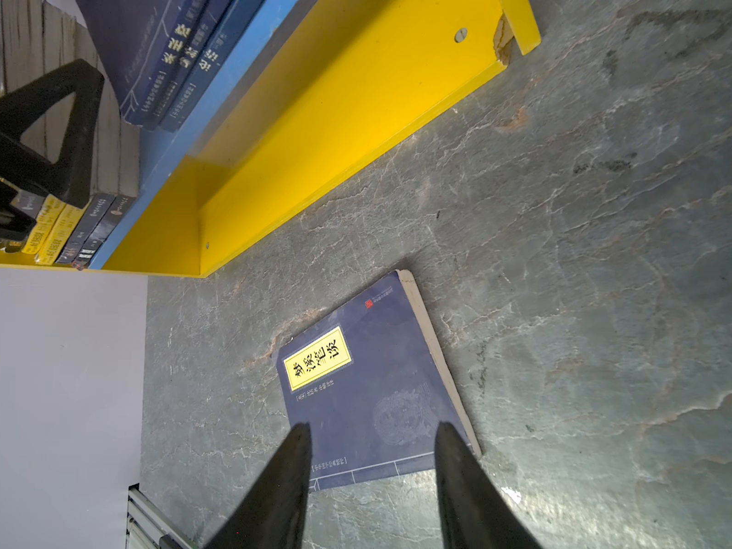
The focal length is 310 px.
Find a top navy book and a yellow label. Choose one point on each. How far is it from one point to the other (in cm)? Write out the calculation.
Top navy book: pixel (139, 33), depth ≈ 16.0 cm
Yellow label: pixel (322, 355), depth ≈ 29.0 cm
Offset in the image plane ≈ 20.7 cm
Depth offset = 29.0 − 16.0 = 13.0 cm
Total distance = √(offset in the image plane² + depth offset²) = √(20.7² + 13.0²) = 24.4 cm
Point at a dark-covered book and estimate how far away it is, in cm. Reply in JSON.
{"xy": [365, 378], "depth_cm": 25.8}
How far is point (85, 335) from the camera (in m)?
0.630
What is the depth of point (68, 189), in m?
0.185
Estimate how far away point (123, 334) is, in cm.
67.2
